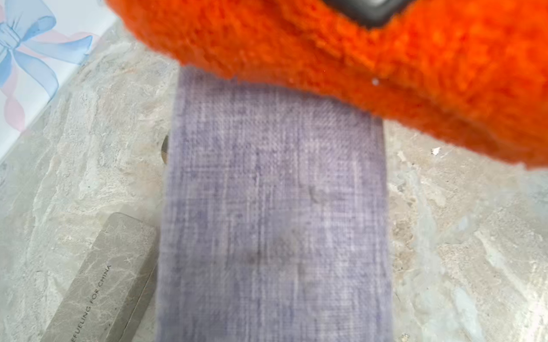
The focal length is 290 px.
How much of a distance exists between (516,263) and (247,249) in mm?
252

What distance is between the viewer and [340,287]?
6.6 cm

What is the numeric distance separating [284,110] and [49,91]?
0.567 m

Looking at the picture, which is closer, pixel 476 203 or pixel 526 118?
pixel 526 118

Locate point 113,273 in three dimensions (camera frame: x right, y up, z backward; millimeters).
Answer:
(-148, -89, -267)

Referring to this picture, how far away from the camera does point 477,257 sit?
0.231 metres

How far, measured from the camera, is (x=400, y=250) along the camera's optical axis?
0.807 feet

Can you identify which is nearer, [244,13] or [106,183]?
[244,13]

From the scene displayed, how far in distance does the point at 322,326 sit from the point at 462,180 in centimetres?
24.8

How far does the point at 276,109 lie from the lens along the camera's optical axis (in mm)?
73

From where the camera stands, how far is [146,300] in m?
0.277

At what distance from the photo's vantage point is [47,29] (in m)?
0.454

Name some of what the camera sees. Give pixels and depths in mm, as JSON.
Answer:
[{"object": "eyeglass case", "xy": [273, 222], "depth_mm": 68}]

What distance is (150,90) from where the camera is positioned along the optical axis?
0.408 metres

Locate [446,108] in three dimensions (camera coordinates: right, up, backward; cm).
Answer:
(3.7, 1.2, -6.2)

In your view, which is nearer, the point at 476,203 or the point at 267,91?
the point at 267,91

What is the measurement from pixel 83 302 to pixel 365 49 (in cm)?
31.1

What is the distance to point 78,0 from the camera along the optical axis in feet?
1.559
